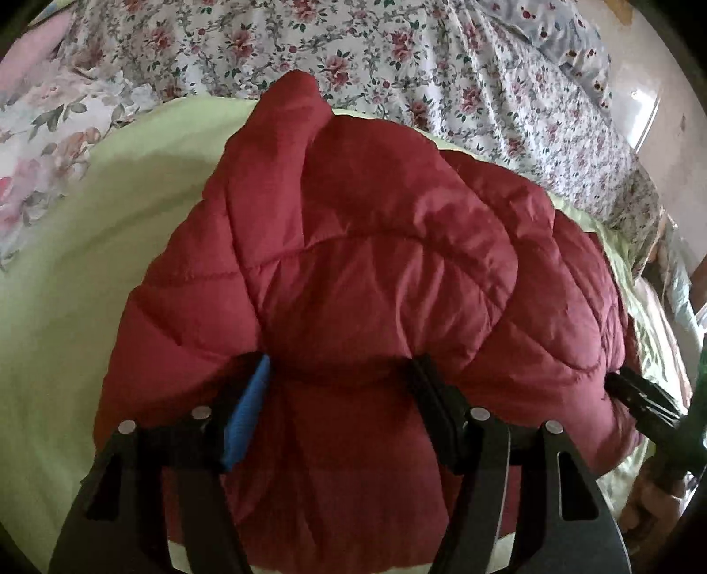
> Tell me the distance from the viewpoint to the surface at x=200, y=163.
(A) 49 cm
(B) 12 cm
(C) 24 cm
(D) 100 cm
C
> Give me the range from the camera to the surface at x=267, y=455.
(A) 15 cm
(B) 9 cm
B
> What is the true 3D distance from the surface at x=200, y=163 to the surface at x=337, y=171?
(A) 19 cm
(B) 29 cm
A
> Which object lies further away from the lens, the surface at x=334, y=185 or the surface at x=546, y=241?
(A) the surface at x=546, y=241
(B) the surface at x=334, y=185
A
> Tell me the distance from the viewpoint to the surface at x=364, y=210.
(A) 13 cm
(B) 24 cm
A
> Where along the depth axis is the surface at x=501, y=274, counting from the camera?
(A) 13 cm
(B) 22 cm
A
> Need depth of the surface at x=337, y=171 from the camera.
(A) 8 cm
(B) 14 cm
B
